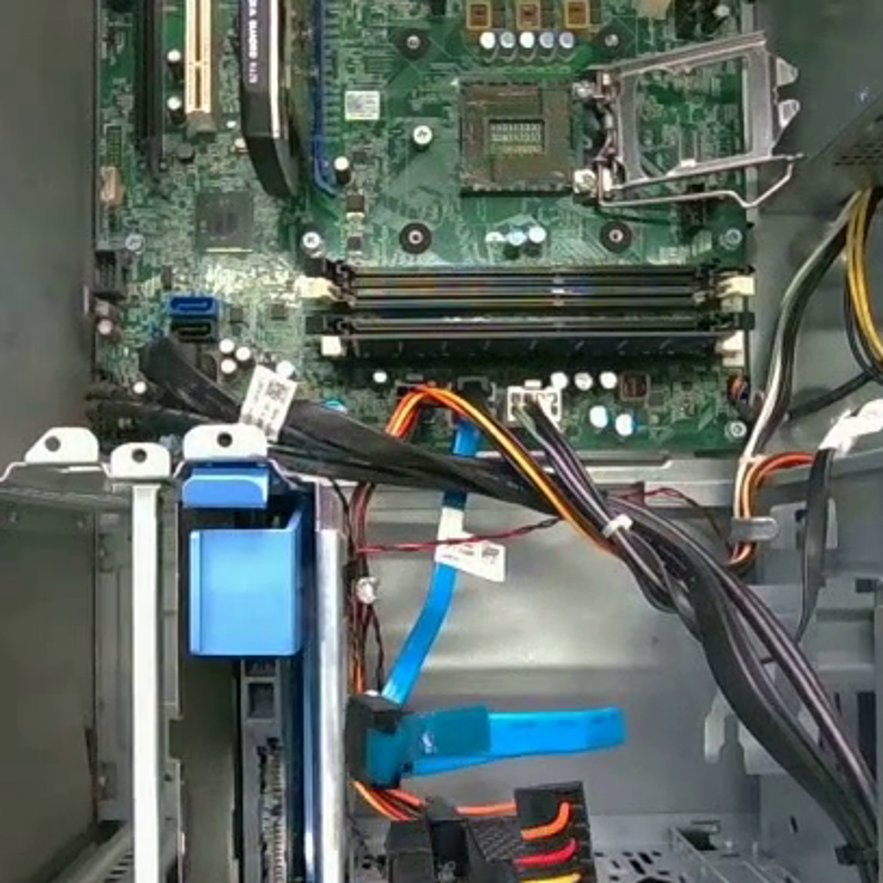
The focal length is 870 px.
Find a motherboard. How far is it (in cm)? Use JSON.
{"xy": [352, 200], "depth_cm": 32.2}
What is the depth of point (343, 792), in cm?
19.1
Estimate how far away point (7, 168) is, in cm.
25.0
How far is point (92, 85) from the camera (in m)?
0.33
